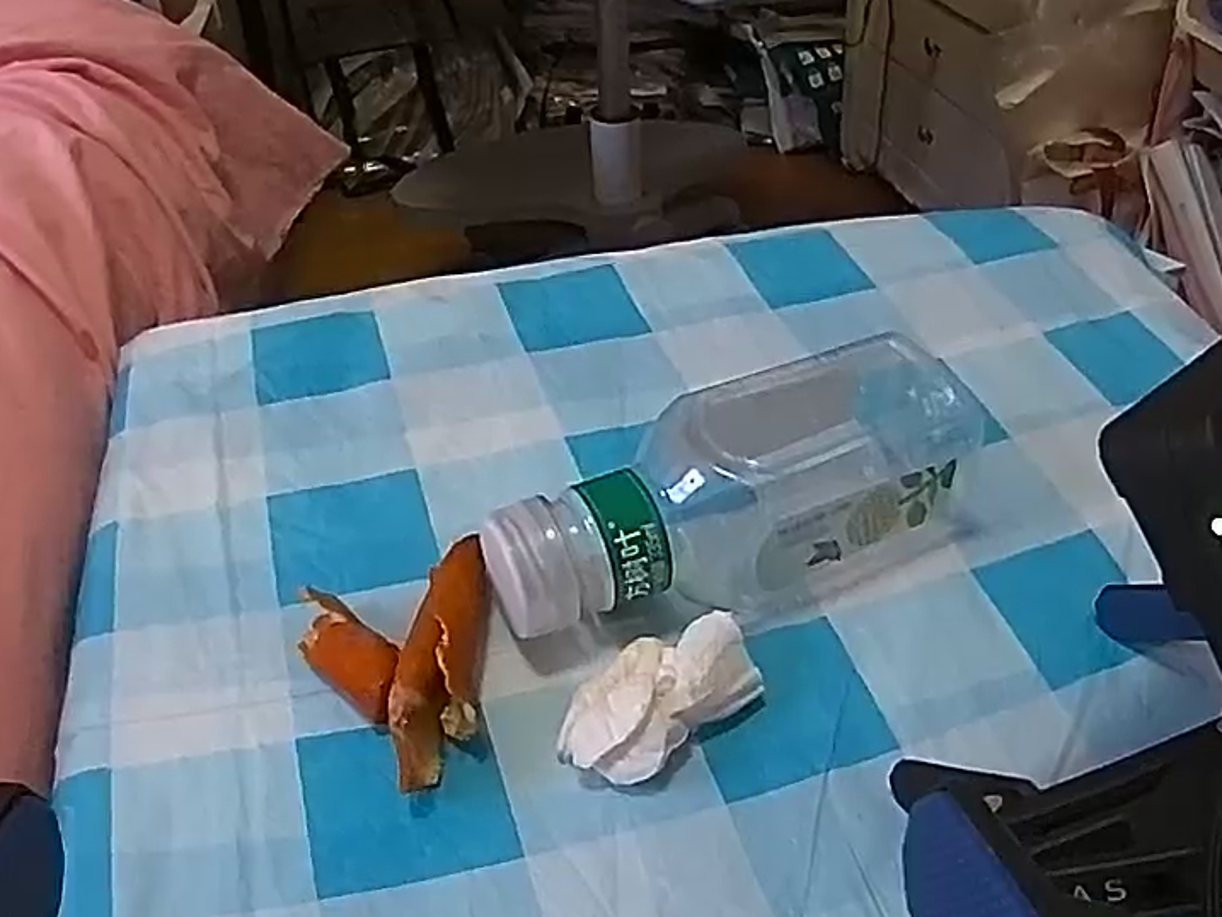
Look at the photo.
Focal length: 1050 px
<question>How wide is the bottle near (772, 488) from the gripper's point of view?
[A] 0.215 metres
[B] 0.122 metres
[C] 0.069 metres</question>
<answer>[C]</answer>
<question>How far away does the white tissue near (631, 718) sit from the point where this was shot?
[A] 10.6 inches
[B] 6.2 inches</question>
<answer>[A]</answer>
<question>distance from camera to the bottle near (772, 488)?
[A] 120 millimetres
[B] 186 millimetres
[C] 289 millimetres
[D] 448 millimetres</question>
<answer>[C]</answer>
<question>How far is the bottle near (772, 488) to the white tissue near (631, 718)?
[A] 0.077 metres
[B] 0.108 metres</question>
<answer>[A]</answer>
